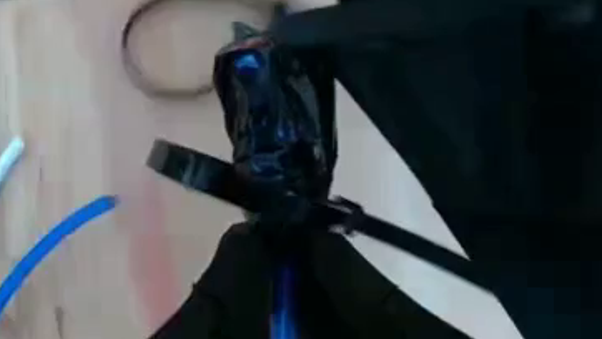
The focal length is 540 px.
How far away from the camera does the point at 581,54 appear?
0.245 feet

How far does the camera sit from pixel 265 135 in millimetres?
92

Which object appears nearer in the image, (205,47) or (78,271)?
(78,271)

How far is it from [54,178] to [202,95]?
0.058 metres

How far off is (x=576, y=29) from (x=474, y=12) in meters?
0.013

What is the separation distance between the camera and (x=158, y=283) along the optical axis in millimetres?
176

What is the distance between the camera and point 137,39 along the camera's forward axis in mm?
185

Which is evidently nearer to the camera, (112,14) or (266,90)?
(266,90)

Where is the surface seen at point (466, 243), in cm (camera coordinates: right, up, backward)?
(2.9, -1.3, -10.1)

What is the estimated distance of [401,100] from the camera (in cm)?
9.3

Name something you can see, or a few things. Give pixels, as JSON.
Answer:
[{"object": "black zip tie", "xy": [275, 201]}, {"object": "bundled cables", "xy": [281, 298]}]

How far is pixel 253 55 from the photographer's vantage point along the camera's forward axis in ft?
0.297

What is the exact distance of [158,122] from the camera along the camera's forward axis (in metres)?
0.183

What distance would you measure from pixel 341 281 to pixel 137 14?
0.475 ft

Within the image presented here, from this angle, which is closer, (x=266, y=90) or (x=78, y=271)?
(x=266, y=90)

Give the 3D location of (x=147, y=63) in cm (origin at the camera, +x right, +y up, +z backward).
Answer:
(-5.5, 3.8, -18.4)

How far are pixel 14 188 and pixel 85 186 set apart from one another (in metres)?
0.023

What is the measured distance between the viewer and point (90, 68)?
0.586 feet
